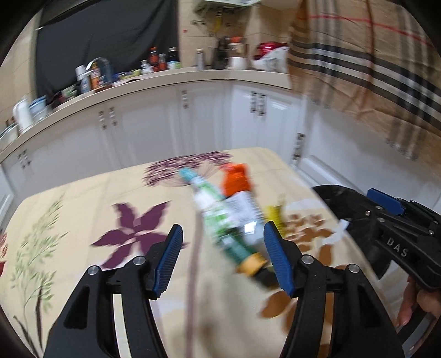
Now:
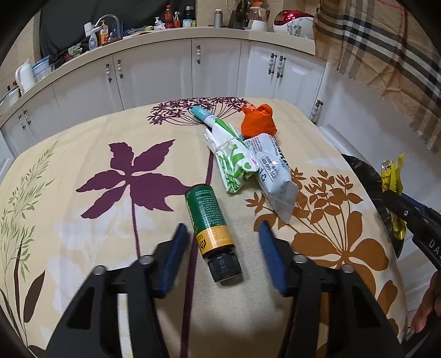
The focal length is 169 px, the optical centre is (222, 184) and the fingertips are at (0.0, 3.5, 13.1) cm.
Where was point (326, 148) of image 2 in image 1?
[300, 191]
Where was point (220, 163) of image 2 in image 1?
[207, 223]
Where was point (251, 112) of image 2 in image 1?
[230, 174]
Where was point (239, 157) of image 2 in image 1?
[220, 219]
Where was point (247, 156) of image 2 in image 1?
[226, 217]
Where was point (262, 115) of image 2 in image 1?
[239, 177]
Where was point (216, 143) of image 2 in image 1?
[202, 205]
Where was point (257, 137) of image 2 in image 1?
[236, 196]
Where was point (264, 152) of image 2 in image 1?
[241, 211]
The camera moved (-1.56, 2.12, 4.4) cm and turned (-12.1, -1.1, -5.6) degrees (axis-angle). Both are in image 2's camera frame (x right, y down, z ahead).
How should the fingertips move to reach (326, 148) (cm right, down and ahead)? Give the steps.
Same point in image 1: (300, 191)
Lens distortion: too large to triangulate
Depth by eye ≈ 20.0 cm
Right of the camera ≈ 14.4 cm
Down from the camera ≈ -5.0 cm
From the fingertips = (right, down, depth) - fingertips = (14.4, -5.0, 20.0) - (0.0, 3.5, 13.1) = (14.4, -8.5, 6.9) cm
Would the fingertips close on that exact spot? no
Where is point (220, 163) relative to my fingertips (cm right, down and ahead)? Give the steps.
Same point in image 1: (207, 223)
Lens distortion: small
Corrected for the turn = (207, 223) rotated by (12.1, 1.1, 5.6) degrees = (209, 185)
Disparity in y = 185 - 163 = 22 px
Pixels from centre = 185 - 184 = 1 px
Depth = (focal length × move down - pixels from centre × move ahead) / disparity = (169 × 2.12 - 1 × 4.4) / 22 = (358.28 - 4.4) / 22 = 353.88 / 22 = 16.1 cm
Right of the camera = (x - centre x) × depth / focal length = (220 - 222) × 16.1 / 169 = -0.2 cm
Down from the camera = (y - centre y) × depth / focal length = (163 - 184) × 16.1 / 169 = -2.0 cm
From the fingertips = (right, down, depth) - fingertips = (-0.2, -2.0, 16.1) - (0.0, 3.5, 13.1) = (-0.2, -5.5, 3.0) cm
Would the fingertips close on that exact spot? no
